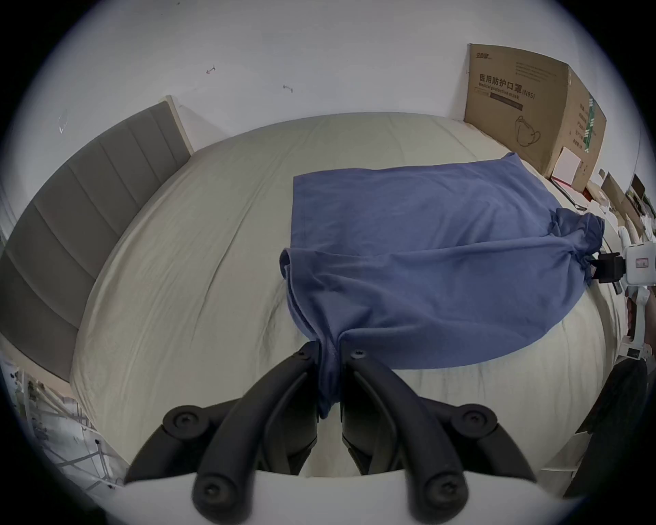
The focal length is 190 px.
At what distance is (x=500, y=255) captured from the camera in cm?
18.8

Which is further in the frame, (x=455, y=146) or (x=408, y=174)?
(x=455, y=146)

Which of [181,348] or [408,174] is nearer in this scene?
[181,348]

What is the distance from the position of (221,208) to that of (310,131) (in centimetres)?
43.5

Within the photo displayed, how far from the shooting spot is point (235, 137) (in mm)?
733

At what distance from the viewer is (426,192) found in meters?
0.27

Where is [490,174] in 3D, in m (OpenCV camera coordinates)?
(0.355, -0.194, 0.299)

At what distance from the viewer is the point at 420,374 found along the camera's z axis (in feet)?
0.47

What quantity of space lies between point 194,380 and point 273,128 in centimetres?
89.1

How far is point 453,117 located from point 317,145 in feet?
2.90

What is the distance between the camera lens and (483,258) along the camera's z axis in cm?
19.2

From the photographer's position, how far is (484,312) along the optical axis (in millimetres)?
160

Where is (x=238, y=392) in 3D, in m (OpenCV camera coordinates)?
(-0.082, 0.118, 0.141)

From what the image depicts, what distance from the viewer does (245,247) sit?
251 millimetres

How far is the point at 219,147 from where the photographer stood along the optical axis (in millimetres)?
670

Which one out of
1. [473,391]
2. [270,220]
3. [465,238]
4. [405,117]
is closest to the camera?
[473,391]

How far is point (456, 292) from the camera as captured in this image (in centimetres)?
17.8

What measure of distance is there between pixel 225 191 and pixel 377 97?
0.83 meters

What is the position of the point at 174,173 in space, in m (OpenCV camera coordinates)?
(-0.695, -0.410, 0.638)

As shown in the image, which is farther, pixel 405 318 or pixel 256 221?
pixel 256 221

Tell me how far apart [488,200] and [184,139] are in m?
1.24

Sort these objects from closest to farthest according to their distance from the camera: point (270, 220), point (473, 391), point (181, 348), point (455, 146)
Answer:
point (473, 391) < point (181, 348) < point (270, 220) < point (455, 146)

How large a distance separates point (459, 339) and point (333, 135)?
0.59m
